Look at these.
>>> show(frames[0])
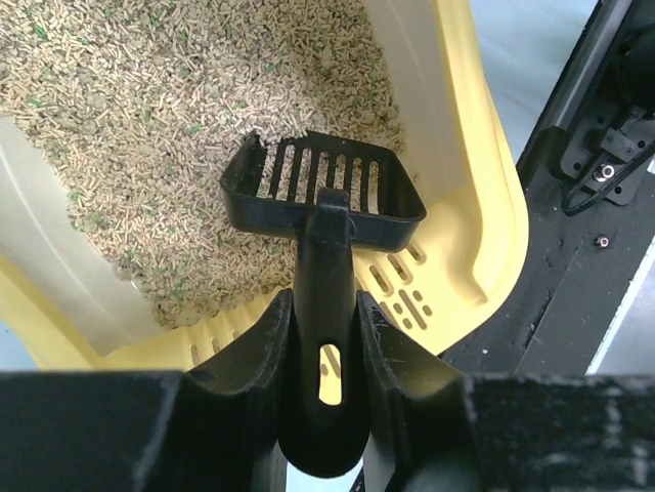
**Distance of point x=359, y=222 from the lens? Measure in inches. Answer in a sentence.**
I'd estimate 7.2 in.

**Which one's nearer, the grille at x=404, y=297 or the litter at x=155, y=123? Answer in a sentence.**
The grille is in front.

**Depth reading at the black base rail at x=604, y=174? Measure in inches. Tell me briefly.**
Maybe 12.0 in.

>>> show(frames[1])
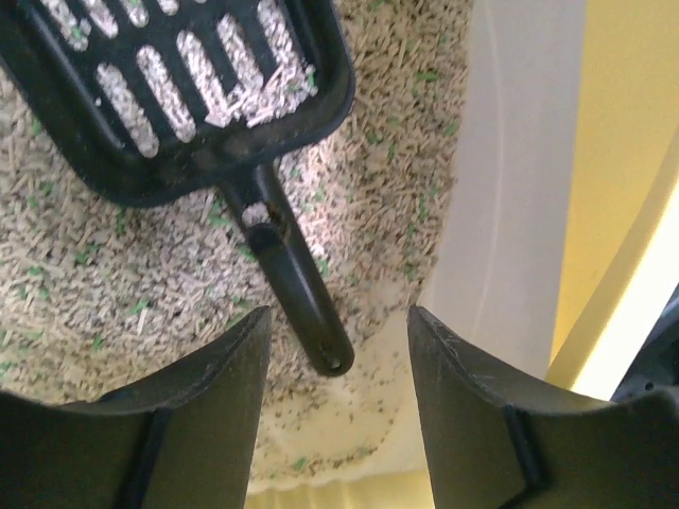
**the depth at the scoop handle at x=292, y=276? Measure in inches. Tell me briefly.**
About 6.9 in from the camera.

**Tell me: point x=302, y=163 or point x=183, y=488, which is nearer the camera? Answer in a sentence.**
Point x=183, y=488 sits closer.

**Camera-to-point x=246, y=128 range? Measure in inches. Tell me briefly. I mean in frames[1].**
Roughly 6.3 in from the viewpoint.

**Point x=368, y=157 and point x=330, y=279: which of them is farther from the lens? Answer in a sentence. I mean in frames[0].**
Point x=368, y=157 is more distant.

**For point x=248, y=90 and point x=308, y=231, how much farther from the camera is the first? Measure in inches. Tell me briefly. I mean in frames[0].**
Roughly 4.5 in farther from the camera.

